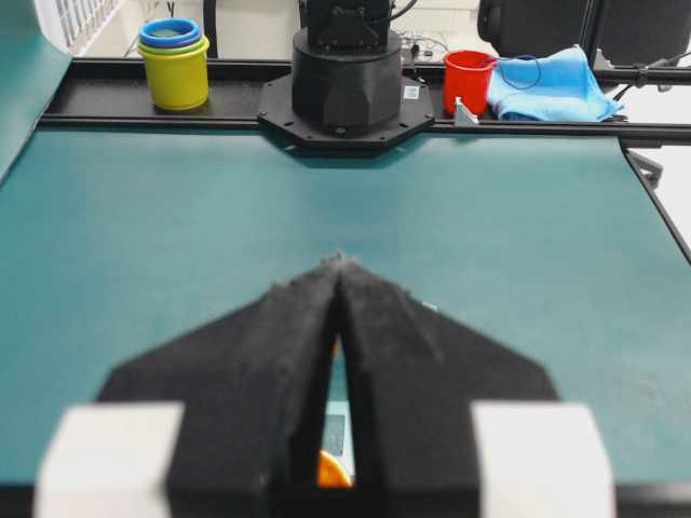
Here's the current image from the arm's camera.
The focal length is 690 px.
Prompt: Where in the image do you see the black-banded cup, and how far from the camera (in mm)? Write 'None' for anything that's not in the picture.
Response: None

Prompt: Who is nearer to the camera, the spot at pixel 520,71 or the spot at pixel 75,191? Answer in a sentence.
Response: Of the spot at pixel 75,191 and the spot at pixel 520,71, the one nearer the lens is the spot at pixel 75,191.

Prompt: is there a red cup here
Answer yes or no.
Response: yes

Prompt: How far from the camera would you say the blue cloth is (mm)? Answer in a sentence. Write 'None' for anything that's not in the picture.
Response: The blue cloth is at a depth of 786 mm.

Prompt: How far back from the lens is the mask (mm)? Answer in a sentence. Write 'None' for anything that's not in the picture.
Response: None

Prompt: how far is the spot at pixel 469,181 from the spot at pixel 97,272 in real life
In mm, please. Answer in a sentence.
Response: The distance from the spot at pixel 97,272 to the spot at pixel 469,181 is 342 mm.

